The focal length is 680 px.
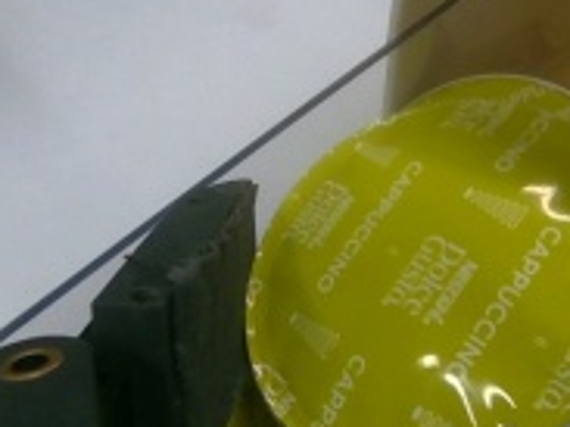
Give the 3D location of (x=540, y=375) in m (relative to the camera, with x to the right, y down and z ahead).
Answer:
(0.029, 0.019, 0.075)

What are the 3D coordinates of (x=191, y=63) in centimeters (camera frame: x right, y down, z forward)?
(-4.3, -7.2, 33.1)

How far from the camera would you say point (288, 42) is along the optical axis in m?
0.340

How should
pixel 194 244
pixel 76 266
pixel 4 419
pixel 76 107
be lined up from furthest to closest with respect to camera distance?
pixel 76 107, pixel 76 266, pixel 194 244, pixel 4 419

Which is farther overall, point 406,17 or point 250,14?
point 250,14

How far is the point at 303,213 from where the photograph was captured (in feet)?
0.313

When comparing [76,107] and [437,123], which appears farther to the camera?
[76,107]

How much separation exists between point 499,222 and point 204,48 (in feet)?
0.894

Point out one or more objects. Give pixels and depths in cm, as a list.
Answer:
- coffee capsule [446,282]: 8.4 cm

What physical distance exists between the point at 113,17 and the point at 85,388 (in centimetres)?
31.0

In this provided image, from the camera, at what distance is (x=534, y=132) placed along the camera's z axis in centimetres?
8.7

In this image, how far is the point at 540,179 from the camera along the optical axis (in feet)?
0.278

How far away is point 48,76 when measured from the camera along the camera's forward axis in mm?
324

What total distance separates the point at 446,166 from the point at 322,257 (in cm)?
2.1

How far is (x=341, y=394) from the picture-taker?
0.273 feet

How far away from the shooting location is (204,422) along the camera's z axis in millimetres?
77

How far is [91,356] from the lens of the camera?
2.77 inches
